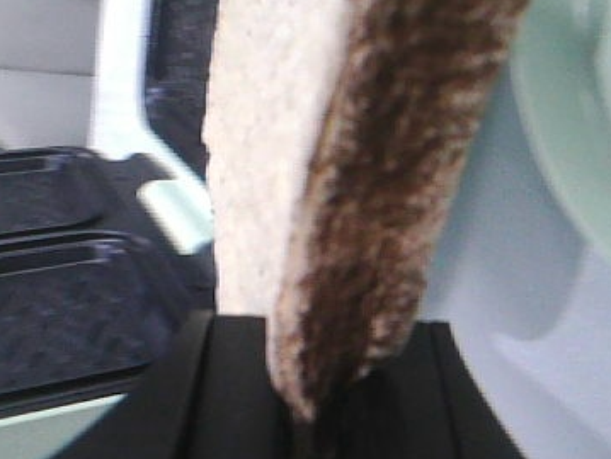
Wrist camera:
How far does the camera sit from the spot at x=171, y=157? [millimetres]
421 millimetres

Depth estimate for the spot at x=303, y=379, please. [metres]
0.095 metres

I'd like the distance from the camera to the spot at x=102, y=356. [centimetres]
27.6 centimetres

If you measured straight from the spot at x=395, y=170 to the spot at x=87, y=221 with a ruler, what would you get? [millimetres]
313 millimetres

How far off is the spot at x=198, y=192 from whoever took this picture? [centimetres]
38.7 centimetres

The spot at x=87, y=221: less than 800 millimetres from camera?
yes

